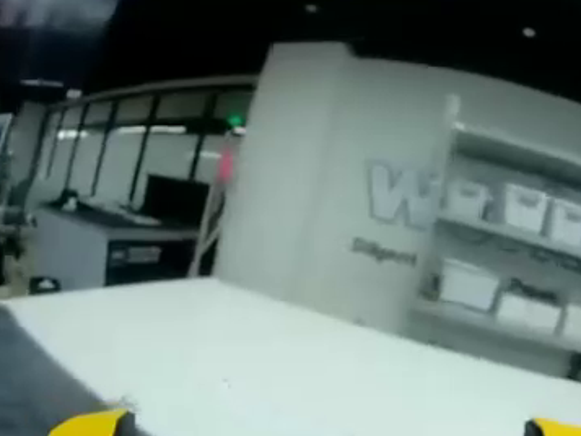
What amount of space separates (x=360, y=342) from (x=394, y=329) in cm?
187.3

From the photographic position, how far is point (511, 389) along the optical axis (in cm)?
62.1

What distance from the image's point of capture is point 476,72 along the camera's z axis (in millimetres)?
2386

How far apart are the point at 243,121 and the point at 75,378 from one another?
11.846 feet

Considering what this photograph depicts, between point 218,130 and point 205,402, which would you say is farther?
point 218,130

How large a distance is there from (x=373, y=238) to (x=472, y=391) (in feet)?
6.832

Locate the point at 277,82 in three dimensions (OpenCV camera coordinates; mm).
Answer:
(-132, -1221, 2924)

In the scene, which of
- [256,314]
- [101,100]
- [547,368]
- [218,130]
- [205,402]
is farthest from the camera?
[101,100]

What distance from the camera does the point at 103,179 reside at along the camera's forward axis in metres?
4.506

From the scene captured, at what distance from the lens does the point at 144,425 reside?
0.331m

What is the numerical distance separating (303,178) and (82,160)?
4.012 meters

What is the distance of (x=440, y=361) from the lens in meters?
0.765

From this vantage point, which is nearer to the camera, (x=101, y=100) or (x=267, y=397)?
(x=267, y=397)

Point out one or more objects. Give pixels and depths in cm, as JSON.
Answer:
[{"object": "counter", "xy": [314, 397], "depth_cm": 49.9}]

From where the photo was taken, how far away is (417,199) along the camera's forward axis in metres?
2.555

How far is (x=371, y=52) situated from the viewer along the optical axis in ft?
9.000

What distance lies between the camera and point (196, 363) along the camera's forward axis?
21.14 inches

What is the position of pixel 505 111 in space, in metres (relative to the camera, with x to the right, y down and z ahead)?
(1.711, -0.939, 2.337)
